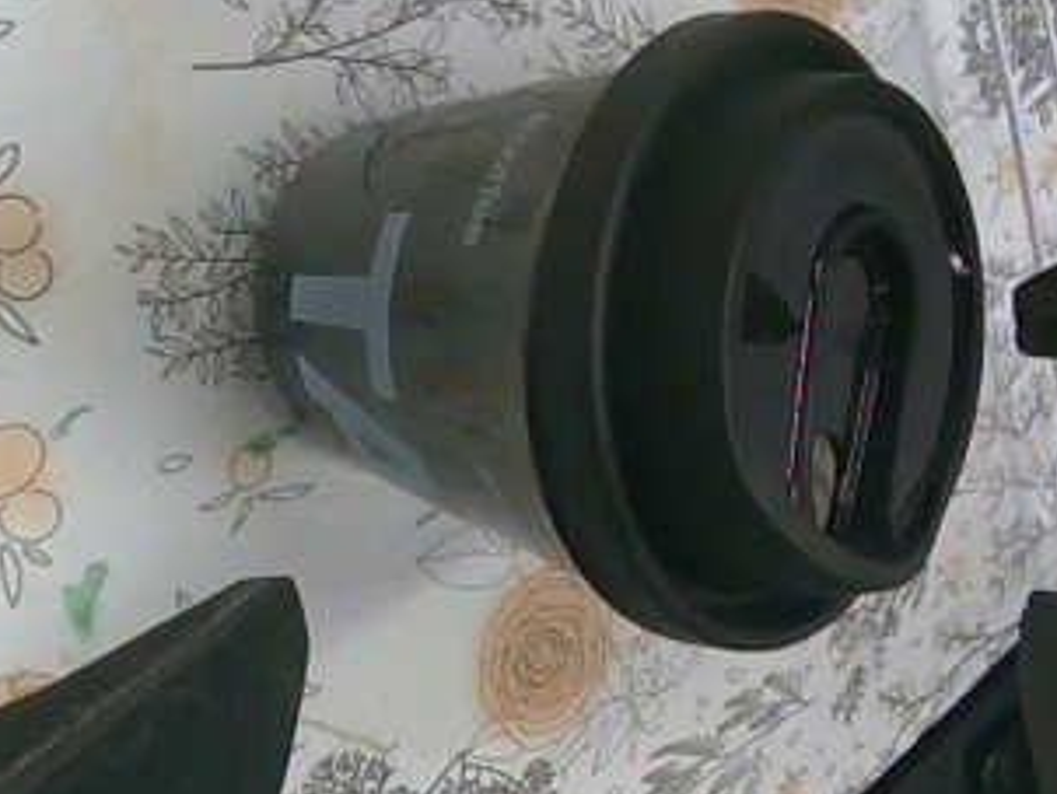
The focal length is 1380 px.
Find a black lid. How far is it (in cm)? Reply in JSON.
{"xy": [754, 355], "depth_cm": 16.7}
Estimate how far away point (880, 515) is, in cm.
19.2
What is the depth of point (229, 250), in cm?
23.6
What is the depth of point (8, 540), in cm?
21.6
